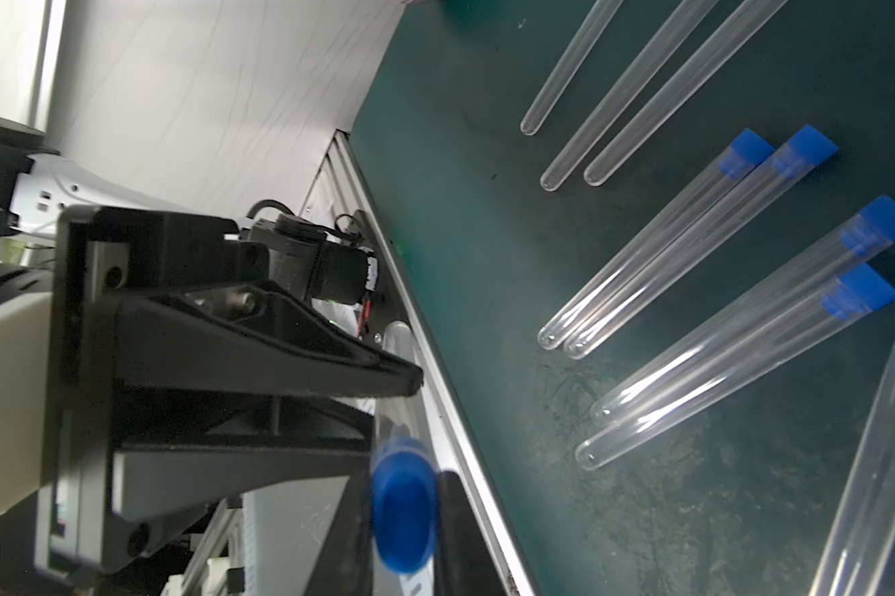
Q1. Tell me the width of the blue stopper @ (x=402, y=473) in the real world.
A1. 1.2 centimeters

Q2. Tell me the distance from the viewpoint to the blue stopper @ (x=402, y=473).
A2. 8.5 centimeters

